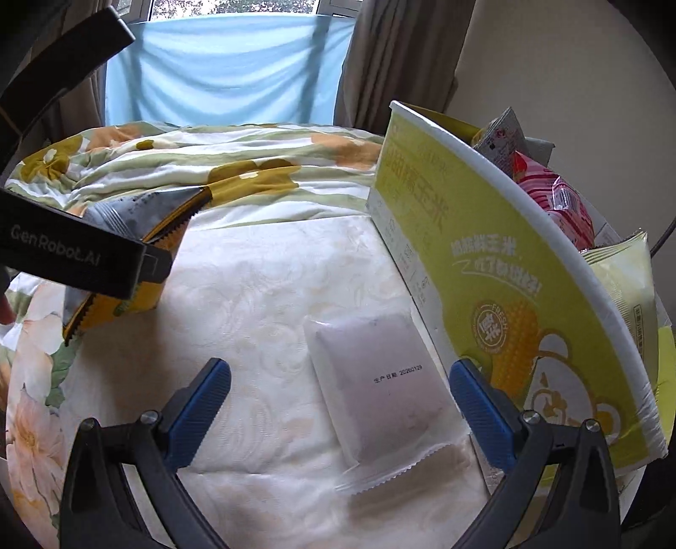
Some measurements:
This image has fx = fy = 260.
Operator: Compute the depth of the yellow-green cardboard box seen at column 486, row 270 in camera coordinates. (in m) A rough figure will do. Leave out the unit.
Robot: 0.12
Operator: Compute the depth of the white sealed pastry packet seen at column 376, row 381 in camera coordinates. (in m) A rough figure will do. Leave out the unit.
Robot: 0.12
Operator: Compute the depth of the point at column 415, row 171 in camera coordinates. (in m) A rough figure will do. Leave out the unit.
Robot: 0.17
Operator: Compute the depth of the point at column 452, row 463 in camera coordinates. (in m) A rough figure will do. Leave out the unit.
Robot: 0.12
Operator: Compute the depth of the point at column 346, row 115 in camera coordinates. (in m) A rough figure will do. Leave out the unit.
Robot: 1.09
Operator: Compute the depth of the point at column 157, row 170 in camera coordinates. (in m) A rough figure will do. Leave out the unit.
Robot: 0.55
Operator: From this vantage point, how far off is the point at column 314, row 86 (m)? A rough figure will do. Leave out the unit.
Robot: 1.04
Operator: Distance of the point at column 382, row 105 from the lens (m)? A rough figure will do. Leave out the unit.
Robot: 1.08
